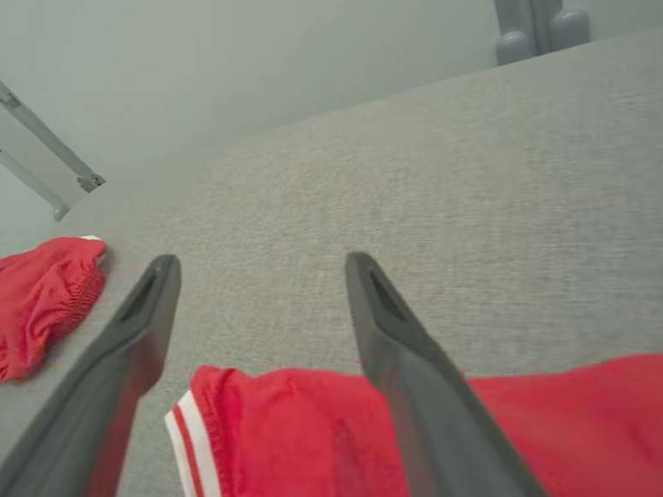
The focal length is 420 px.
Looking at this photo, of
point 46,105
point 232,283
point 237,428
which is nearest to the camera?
point 237,428

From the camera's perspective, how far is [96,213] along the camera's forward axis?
457 mm

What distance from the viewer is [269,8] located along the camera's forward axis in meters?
0.563

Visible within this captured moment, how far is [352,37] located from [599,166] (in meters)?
0.453

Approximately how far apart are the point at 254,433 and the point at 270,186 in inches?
7.61

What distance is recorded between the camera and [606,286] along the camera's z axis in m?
0.179

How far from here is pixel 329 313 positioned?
222mm

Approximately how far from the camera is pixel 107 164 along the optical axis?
852 mm

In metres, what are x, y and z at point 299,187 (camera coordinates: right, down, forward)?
(-0.023, -0.044, 0.304)

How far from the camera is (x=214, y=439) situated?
0.581 ft

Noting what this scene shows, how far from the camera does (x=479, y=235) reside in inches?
8.51

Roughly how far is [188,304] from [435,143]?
190 mm

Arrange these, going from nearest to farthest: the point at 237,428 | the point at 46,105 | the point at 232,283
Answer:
1. the point at 237,428
2. the point at 232,283
3. the point at 46,105

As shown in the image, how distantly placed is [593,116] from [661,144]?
0.037m

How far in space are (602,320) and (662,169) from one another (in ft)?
0.256

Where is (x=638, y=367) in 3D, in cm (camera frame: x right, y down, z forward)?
(9.5, 3.7, 15.1)

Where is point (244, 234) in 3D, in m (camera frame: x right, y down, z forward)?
(-0.061, -0.010, 0.295)

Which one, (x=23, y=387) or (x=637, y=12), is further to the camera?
(x=637, y=12)

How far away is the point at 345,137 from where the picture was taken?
1.069 feet

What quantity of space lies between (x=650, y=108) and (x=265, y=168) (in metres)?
0.238

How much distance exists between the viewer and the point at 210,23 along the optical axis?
588mm

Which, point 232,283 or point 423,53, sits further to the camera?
point 423,53

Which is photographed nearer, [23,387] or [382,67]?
[23,387]
